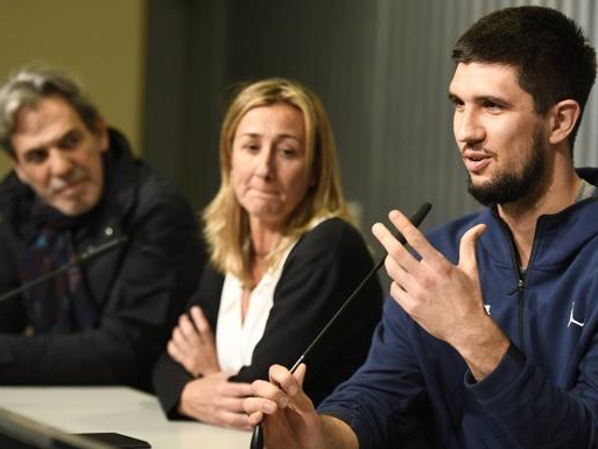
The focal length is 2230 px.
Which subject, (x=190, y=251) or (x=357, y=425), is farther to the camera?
(x=190, y=251)

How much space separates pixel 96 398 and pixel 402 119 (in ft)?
9.31

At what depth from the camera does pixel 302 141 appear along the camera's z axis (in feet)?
16.7

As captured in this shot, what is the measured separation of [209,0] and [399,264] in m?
6.90

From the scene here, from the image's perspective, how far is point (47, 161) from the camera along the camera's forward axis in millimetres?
6477

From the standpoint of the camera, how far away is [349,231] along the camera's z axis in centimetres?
489

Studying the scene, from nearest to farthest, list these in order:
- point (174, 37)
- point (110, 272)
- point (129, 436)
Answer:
point (129, 436)
point (110, 272)
point (174, 37)

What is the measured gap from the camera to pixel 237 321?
511 cm

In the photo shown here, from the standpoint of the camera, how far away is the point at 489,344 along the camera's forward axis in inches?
129

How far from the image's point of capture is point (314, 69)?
9.07m

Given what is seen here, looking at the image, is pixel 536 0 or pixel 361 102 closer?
pixel 536 0

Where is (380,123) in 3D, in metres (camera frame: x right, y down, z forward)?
(0.30, -0.37, 8.21)

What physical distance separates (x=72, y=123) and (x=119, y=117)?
332cm

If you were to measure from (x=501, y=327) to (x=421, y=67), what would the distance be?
410 centimetres

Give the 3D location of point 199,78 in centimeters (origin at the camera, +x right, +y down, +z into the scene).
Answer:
(-46, -67, 1026)

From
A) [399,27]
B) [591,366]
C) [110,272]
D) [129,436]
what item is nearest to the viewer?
[591,366]

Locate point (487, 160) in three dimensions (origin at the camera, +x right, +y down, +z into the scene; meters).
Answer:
(0.31, -0.11, 3.71)

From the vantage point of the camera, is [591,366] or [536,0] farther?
[536,0]

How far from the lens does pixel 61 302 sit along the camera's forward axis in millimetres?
6339

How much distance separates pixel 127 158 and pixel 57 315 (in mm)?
564

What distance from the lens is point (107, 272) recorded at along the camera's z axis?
624 cm

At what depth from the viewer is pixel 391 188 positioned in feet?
26.5

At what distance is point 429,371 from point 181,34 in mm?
6455
